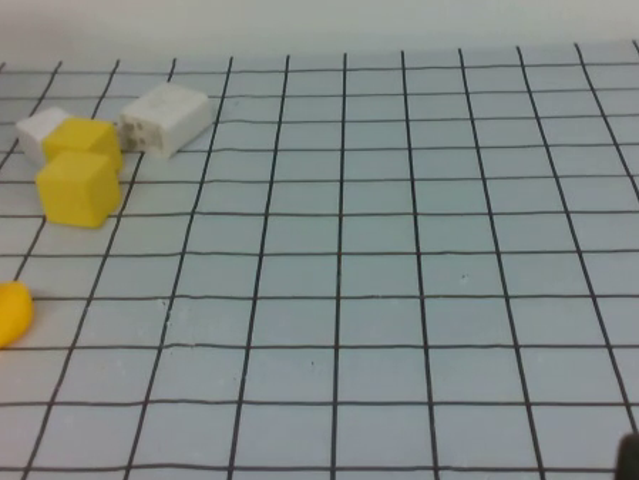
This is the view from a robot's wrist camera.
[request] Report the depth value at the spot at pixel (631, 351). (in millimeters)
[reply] That's 457 millimeters.
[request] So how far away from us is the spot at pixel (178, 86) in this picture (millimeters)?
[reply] 663 millimeters from the camera.
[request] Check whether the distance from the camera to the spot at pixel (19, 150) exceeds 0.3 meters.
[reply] yes
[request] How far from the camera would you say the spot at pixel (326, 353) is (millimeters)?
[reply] 462 millimeters from the camera.
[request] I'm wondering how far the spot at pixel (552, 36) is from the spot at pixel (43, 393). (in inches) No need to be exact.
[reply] approx 20 inches
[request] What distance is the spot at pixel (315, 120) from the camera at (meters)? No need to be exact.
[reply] I'd say 0.66 meters.
